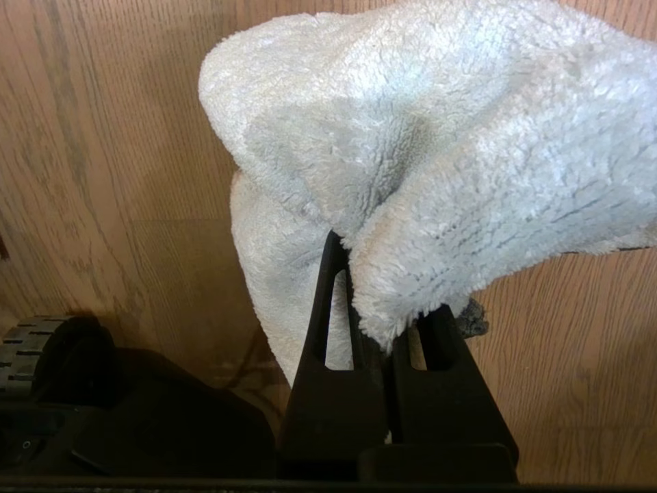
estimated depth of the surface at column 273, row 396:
0.567 meters
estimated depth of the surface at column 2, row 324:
0.539 meters
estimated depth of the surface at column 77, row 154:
0.450 meters
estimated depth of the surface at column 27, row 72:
0.420 meters
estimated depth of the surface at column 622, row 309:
0.504 meters
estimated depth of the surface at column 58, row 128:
0.441 meters
